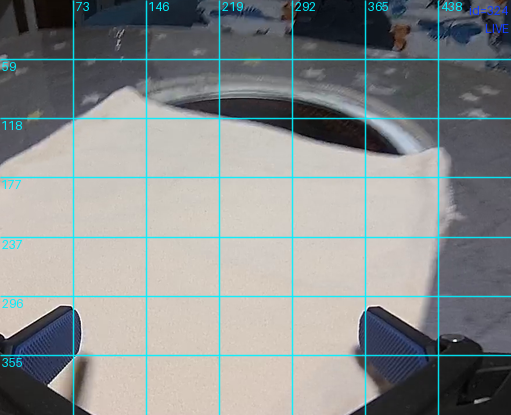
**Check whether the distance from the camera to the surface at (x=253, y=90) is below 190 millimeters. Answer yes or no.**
no

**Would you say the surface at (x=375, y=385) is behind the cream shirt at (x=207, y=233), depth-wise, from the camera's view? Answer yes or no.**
no

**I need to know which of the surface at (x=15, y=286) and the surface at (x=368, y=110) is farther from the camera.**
surface at (x=368, y=110)

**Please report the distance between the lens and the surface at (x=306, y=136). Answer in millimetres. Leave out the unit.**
337

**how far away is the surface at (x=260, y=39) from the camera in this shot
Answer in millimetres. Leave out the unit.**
573

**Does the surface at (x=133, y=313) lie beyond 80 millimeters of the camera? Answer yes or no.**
yes

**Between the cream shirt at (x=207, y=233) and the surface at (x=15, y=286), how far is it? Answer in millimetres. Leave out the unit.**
105

